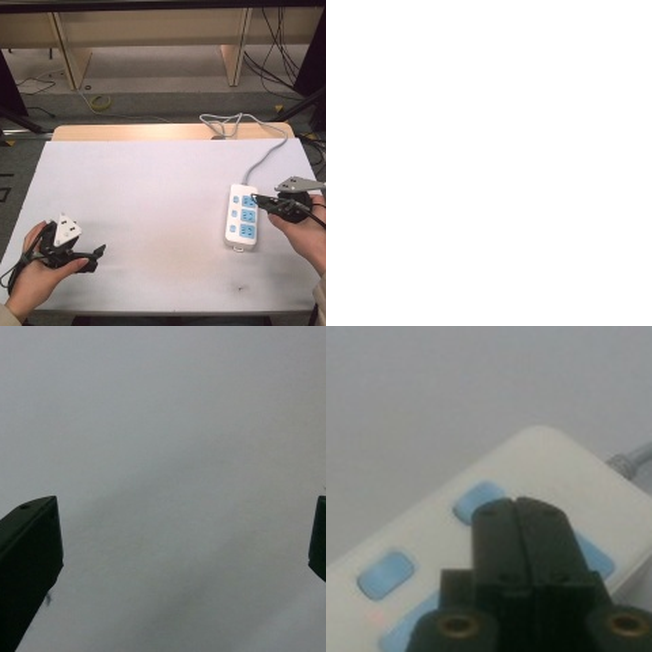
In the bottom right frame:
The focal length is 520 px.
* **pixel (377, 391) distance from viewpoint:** 10.5 inches
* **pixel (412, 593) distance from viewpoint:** 6.5 inches
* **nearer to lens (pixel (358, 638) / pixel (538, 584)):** Pixel (538, 584)
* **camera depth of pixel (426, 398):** 10.4 inches
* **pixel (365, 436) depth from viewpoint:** 9.7 inches
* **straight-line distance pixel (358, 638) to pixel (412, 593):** 0.9 inches
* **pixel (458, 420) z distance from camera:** 10.1 inches
